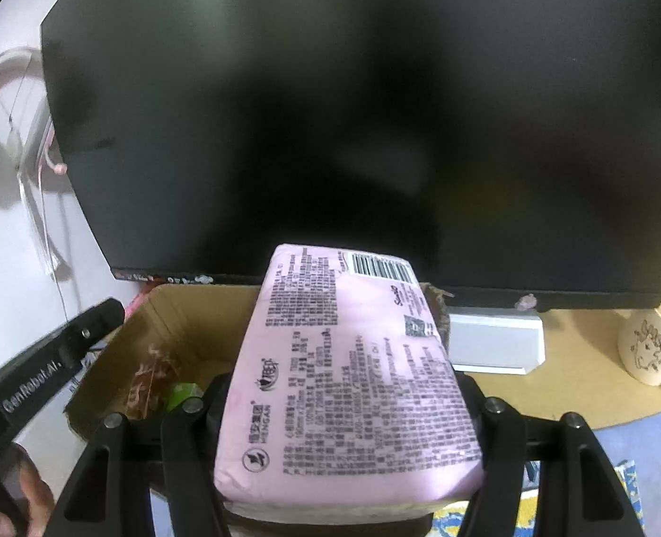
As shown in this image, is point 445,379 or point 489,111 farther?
point 489,111

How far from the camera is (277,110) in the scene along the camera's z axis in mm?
144

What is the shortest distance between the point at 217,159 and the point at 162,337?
165 mm

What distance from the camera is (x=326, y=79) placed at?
0.420 feet

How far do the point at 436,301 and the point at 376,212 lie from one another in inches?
2.73

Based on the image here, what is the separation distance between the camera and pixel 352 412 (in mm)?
64

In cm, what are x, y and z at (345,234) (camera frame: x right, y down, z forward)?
(1.0, -2.1, 18.5)

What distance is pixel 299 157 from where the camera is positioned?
0.160m

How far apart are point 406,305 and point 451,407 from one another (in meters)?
0.042

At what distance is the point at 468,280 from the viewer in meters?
0.182

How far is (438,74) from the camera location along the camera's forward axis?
11.2cm

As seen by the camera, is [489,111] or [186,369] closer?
[489,111]

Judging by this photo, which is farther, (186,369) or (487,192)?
(186,369)

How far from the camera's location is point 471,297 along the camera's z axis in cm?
18.8

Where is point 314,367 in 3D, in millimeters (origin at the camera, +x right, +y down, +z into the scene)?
(-4, 26, 75)

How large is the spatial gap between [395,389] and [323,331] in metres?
0.027

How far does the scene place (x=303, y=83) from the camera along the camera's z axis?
0.131 m
